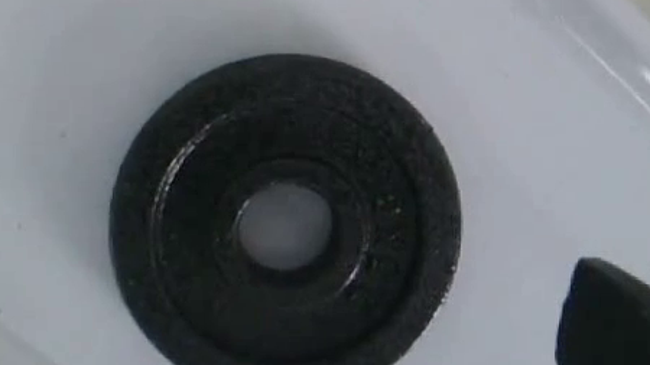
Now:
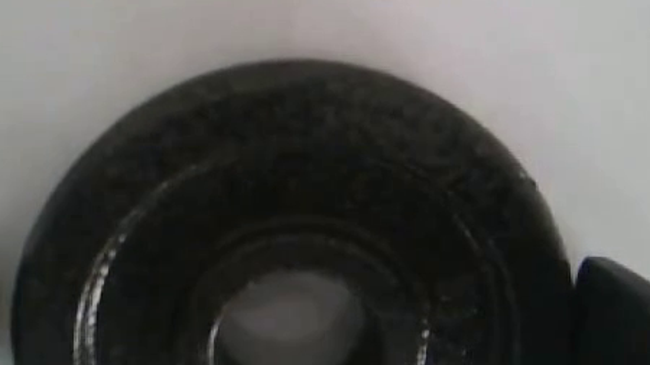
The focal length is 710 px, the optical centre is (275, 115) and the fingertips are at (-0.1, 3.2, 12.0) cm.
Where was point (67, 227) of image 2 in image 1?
[148, 153]
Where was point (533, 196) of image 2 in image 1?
[430, 135]
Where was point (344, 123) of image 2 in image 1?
[316, 87]
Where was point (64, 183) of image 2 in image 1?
[146, 126]
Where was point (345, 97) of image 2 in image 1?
[316, 72]
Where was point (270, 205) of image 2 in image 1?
[271, 141]
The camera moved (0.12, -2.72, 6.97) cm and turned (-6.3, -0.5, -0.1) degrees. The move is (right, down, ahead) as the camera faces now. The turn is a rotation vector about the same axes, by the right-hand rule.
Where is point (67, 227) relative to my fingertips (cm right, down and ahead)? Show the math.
In image 1: (148, 153)
Lens distortion: small
Corrected for the turn = (148, 153) rotated by (6.3, 0.5, 0.1) degrees = (154, 75)
Shift in y = 75 − 227 = -152 px
Pixels from centre = 75 − 115 = -40 px
Depth = (focal length × move down − pixels from centre × move ahead) / shift = (710 × (-2.72) − (-40) × 6.97) / (-152) = (-1931.2 − (-278.8)) / (-152) = -1652.4 / (-152) = 10.9 cm
Right of the camera = (x − centre x) × depth / focal length = (67 − 275) × 10.9 / 710 = -3.2 cm
Down from the camera = (y − centre y) × depth / focal length = (227 − 115) × 10.9 / 710 = 1.7 cm
Offset = (right, down, depth) − fingertips = (-3.2, 1.7, 10.9) − (-0.1, 3.2, 12.0) = (-3.1, -1.5, -1.1) cm
Would closing now pinch that exact spot? maybe
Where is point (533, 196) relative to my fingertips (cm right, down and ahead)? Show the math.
In image 1: (430, 135)
Lens distortion: small
Corrected for the turn = (430, 135) rotated by (6.3, 0.5, 0.1) degrees = (437, 57)
Shift in y = 57 − 196 = -139 px
Pixels from centre = 57 − 115 = -58 px
Depth = (focal length × move down − pixels from centre × move ahead) / shift = (710 × (-2.72) − (-58) × 6.97) / (-139) = (-1931.2 − (-404.26)) / (-139) = -1526.94 / (-139) = 11.0 cm
Right of the camera = (x − centre x) × depth / focal length = (533 − 275) × 11.0 / 710 = 4.0 cm
Down from the camera = (y − centre y) × depth / focal length = (196 − 115) × 11.0 / 710 = 1.3 cm
Offset = (right, down, depth) − fingertips = (4.0, 1.3, 11.0) − (-0.1, 3.2, 12.0) = (4.1, -1.9, -1.0) cm
Would closing now pinch that exact spot? no
